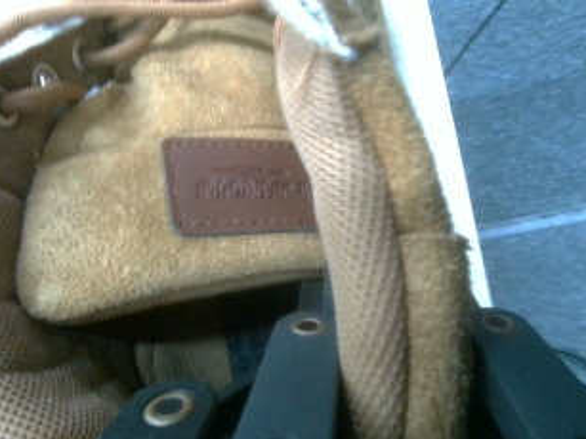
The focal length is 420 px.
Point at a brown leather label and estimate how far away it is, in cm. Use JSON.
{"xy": [239, 188], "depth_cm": 9.7}
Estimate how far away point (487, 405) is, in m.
0.067
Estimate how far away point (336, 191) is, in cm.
6.6
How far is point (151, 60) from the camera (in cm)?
10.7
